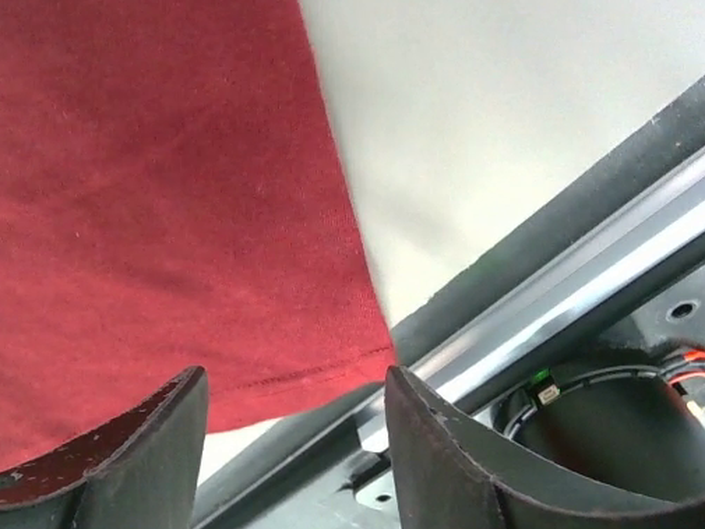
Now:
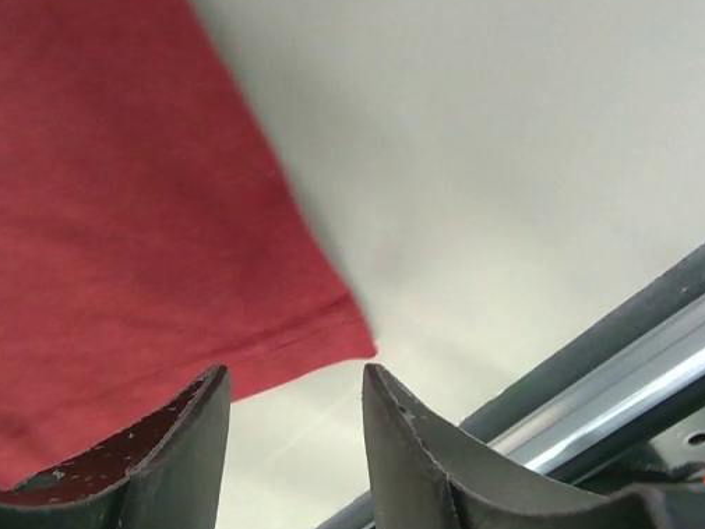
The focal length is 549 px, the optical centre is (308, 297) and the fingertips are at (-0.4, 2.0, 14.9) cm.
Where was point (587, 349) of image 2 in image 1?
[567, 218]
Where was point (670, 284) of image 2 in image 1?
[664, 136]
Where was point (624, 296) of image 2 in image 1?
[611, 145]
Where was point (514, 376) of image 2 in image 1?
[480, 250]
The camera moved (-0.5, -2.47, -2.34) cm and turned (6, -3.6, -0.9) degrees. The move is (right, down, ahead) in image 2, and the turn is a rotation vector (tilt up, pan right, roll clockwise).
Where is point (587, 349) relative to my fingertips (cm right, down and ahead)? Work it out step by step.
In image 1: (567, 218)
Lens distortion: small
With the camera's turn undone = (567, 218) rotated by (-6, 3.6, 0.9) degrees = (609, 279)
Parallax in y = 279 - 349 = -70 px
Pixels from centre = 279 - 297 = -18 px
Depth = (focal length * move down - pixels from centre * move ahead) / parallax = (549 * (-2.47) - (-18) * (-2.34)) / (-70) = (-1356.03 - 42.12) / (-70) = -1398.15 / (-70) = 20.0 cm
Right of the camera = (x - centre x) * depth / focal length = (587 - 308) * 20.0 / 549 = 10.2 cm
Down from the camera = (y - centre y) * depth / focal length = (349 - 297) * 20.0 / 549 = 1.9 cm
Offset = (right, down, depth) - fingertips = (10.2, 1.9, 20.0) - (-0.4, 2.0, 14.9) = (10.6, -0.1, 5.1) cm
Between the fingers? no
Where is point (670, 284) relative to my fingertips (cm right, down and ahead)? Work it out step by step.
In image 1: (664, 136)
Lens distortion: small
With the camera's turn undone = (664, 136) rotated by (-6, 3.6, 0.9) degrees = (708, 197)
Parallax in y = 197 - 284 = -87 px
Pixels from centre = 197 - 297 = -100 px
Depth = (focal length * move down - pixels from centre * move ahead) / parallax = (549 * (-2.47) - (-100) * (-2.34)) / (-87) = (-1356.03 - 234) / (-87) = -1590.03 / (-87) = 18.3 cm
Right of the camera: about 12.3 cm
Down from the camera: about -0.5 cm
Offset = (right, down, depth) - fingertips = (12.3, -0.5, 18.3) - (-0.4, 2.0, 14.9) = (12.7, -2.5, 3.4) cm
Between the fingers? no
